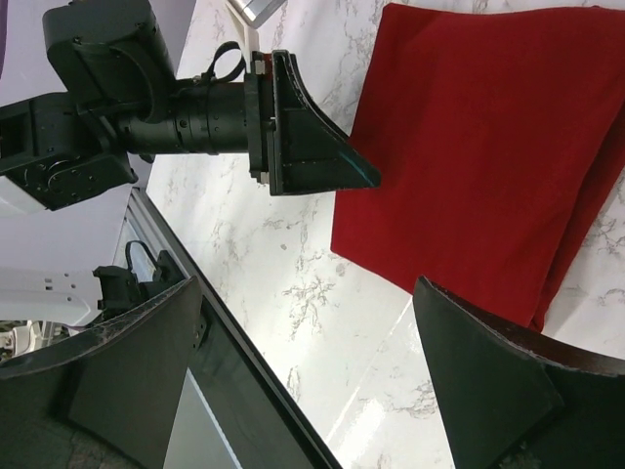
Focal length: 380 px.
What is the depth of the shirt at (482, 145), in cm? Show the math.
Physical size ≈ 20.2 cm
Edge pixels: (357, 113), (617, 181)
Size in pixels = √((617 − 357)² + (181 − 113)²) = 269 px
Distance from the camera = focal length × physical size ÷ size in pixels = 380 × 20.2 ÷ 269 = 28.5 cm
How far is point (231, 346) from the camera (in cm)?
53.1
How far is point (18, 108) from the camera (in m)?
0.282
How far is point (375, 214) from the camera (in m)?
0.335
